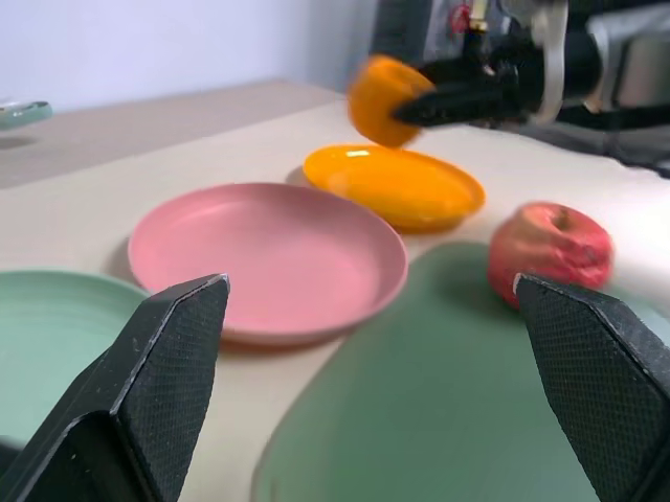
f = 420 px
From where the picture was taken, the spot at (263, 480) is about 6.7 in away.
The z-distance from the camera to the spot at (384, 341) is 9.8 in.
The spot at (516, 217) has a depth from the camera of 11.0 in.
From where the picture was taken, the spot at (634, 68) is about 10.1 in away.
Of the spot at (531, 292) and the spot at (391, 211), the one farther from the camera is the spot at (391, 211).
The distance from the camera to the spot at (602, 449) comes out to 2.7 in.
